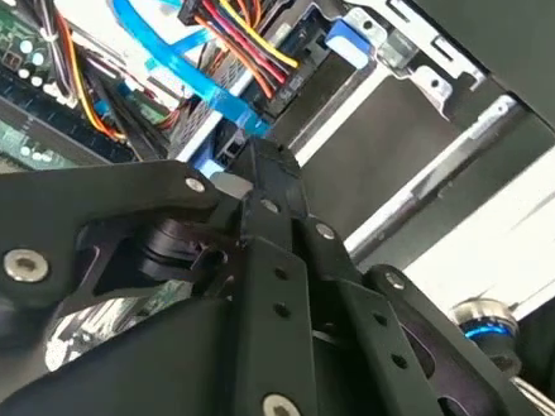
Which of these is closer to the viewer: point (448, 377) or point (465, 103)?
Looks like point (448, 377).

